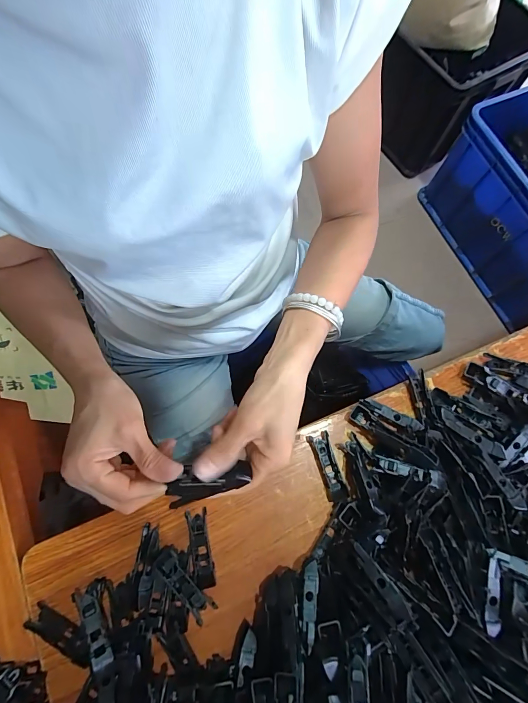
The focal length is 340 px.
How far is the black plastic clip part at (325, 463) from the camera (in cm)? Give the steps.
Edges: (316, 434), (340, 502)
Physical size ≈ 7.5 cm
Size in the image = √((340 - 316)² + (502 - 434)²) = 72 px
Depth = focal length · physical size / size in the image = 340 · 7.5 / 72 = 35.4 cm
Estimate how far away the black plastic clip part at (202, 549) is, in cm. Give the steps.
Edges: (194, 514), (205, 589)
Physical size ≈ 7.3 cm
Size in the image = √((205 - 194)² + (589 - 514)²) = 76 px
Depth = focal length · physical size / size in the image = 340 · 7.3 / 76 = 32.7 cm
